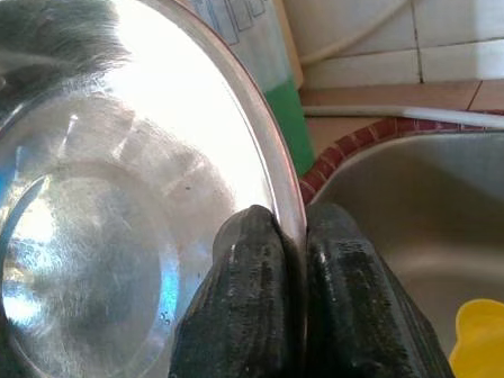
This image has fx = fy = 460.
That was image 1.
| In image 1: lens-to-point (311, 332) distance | 73 mm |
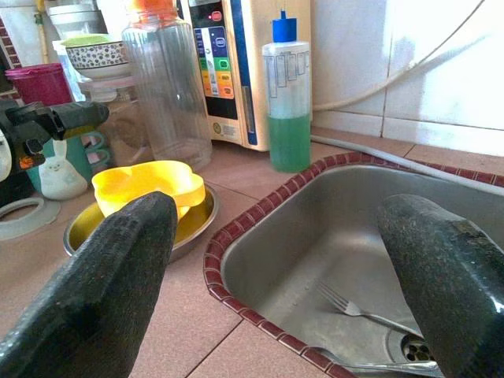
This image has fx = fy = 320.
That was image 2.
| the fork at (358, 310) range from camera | 432 mm |
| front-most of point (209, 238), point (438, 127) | point (209, 238) |
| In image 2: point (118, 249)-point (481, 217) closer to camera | point (118, 249) |
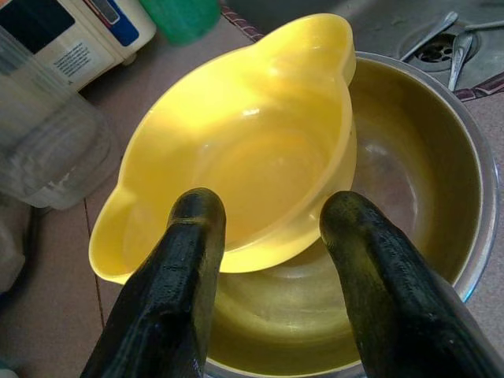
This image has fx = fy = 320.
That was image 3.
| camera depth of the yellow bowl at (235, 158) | 195 mm |
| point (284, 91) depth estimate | 177 mm |
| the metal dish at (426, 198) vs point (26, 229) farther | point (26, 229) |
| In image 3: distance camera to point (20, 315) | 213 mm |
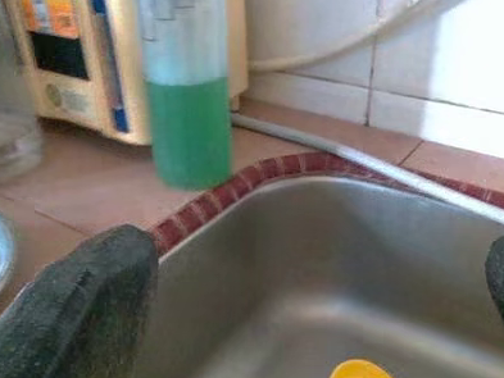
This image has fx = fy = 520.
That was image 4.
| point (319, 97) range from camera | 518 mm |
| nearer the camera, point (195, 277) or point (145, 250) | point (145, 250) |
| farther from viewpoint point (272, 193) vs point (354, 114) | point (354, 114) |
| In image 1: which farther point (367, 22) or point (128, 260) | point (367, 22) |
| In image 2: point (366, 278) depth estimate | 477 mm |
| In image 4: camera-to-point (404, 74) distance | 459 mm |
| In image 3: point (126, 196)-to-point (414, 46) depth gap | 217 mm |
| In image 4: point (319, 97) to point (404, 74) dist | 91 mm |
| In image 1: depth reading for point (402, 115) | 416 mm |
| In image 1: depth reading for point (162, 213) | 135 mm |
